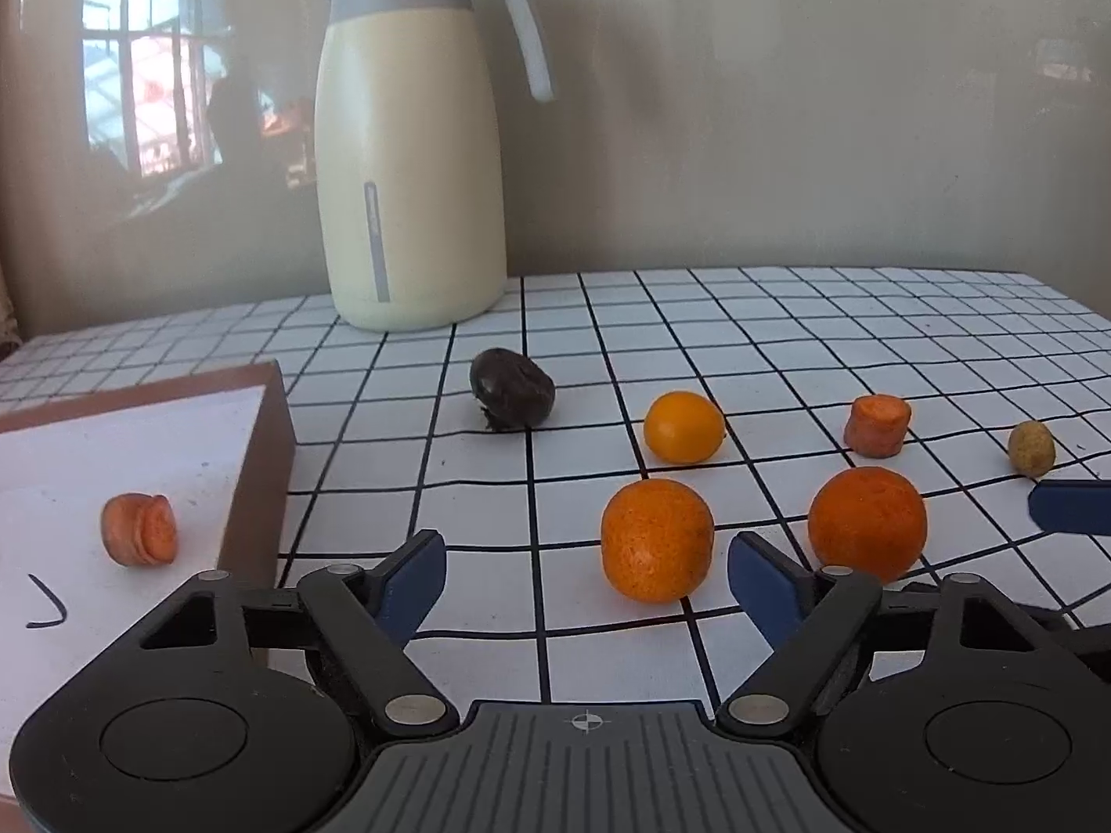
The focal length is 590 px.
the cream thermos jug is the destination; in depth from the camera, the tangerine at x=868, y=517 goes farther
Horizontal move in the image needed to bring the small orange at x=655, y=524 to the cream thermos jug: left.
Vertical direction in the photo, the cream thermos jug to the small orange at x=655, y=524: down.
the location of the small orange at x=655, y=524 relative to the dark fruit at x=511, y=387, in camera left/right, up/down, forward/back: 5.4 cm to the right, 4.2 cm down and 9.4 cm back
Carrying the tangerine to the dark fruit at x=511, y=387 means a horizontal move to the left in the frame.
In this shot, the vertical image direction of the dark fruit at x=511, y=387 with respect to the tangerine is up.
